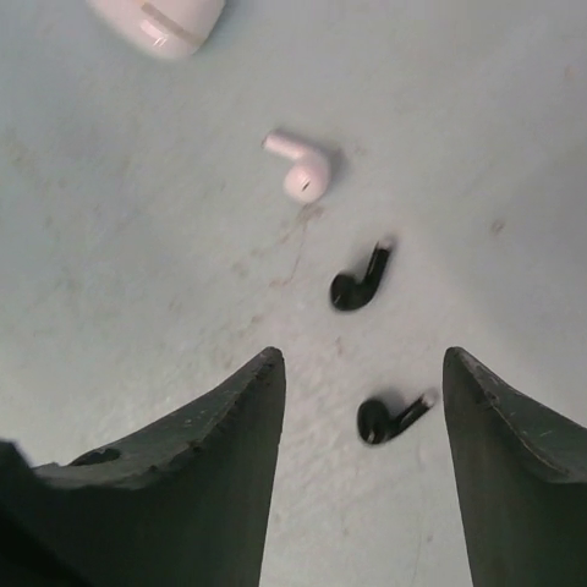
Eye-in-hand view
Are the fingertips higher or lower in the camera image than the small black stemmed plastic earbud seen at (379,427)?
Higher
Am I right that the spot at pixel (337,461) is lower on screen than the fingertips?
Yes
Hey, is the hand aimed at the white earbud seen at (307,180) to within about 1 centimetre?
No
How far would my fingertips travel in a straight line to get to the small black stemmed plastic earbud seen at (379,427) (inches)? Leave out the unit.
2.6
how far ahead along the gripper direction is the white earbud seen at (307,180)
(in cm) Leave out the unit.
7.1
